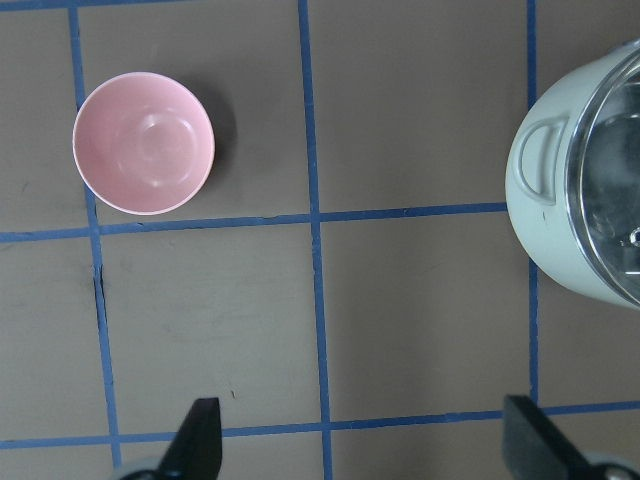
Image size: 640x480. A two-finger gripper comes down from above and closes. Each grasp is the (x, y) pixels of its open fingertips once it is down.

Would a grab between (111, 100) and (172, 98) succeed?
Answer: No

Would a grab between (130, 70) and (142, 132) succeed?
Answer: Yes

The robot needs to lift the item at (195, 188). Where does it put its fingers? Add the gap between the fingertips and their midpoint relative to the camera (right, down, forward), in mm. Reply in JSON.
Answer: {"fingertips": [[158, 132], [173, 72]], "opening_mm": 63, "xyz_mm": [-159, -138, 466]}

